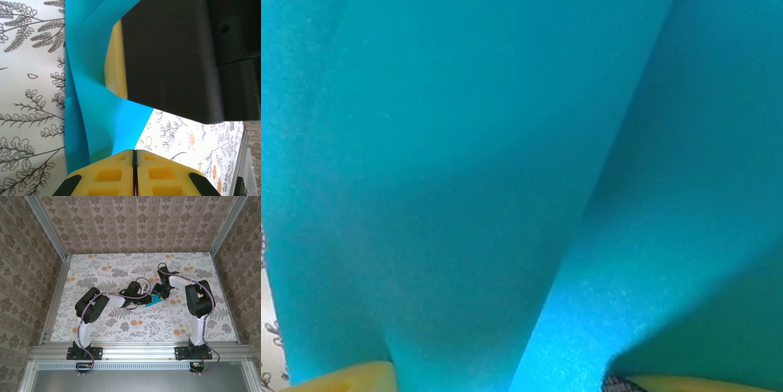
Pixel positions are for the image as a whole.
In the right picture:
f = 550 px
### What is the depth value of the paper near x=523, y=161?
7.1 cm.

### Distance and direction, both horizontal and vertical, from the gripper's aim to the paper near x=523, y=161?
0.0 cm to the right; 4.3 cm up.

